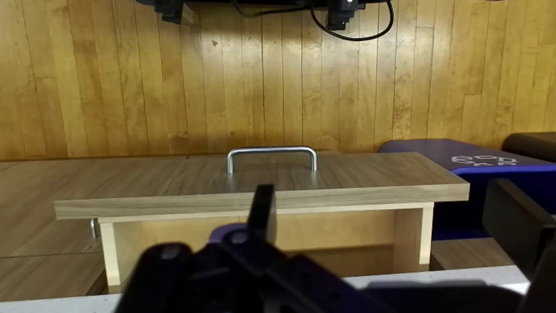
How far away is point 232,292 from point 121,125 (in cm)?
112.5

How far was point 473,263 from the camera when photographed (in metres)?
0.478

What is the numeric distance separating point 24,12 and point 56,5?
0.282ft

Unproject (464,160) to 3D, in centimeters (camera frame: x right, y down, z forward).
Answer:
(41.3, 0.9, 84.0)

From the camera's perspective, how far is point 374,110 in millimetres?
1168

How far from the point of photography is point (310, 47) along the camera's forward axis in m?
1.116

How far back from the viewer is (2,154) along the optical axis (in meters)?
1.163

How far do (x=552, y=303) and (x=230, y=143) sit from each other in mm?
1115

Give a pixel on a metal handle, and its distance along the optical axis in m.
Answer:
(271, 150), 0.487 m

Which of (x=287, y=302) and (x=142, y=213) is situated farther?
(x=142, y=213)

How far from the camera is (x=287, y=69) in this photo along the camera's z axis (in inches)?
44.44

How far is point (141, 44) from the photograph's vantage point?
110.1 cm

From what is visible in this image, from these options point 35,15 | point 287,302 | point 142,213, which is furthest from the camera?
point 35,15

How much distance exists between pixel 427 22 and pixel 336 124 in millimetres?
394

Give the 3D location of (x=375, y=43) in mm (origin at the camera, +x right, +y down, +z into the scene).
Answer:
(283, -327, 1121)

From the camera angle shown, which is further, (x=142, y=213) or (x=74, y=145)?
(x=74, y=145)

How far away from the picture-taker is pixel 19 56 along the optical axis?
1.105 metres

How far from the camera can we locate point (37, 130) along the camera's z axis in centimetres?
115.0
